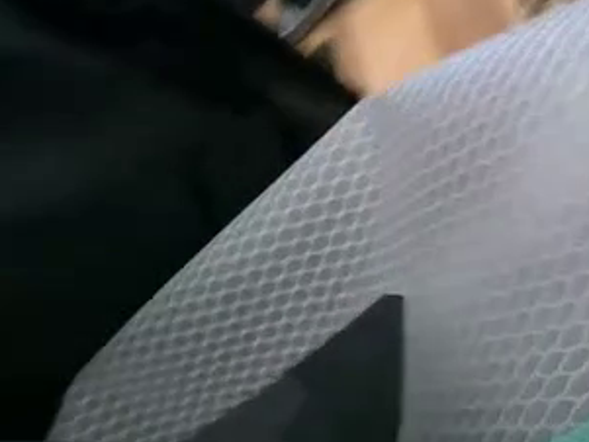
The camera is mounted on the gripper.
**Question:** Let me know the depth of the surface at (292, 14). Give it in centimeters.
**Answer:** It's 50.6 centimeters away.

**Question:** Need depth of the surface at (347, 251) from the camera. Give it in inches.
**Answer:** Maybe 4.8 inches.

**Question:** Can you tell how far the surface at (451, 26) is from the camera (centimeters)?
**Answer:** About 35.6 centimeters from the camera.

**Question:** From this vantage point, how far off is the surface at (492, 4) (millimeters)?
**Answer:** Its depth is about 330 millimeters.

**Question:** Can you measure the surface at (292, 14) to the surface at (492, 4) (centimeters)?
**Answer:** It comes to 21.1 centimeters.

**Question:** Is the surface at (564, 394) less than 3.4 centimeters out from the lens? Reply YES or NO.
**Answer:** NO.

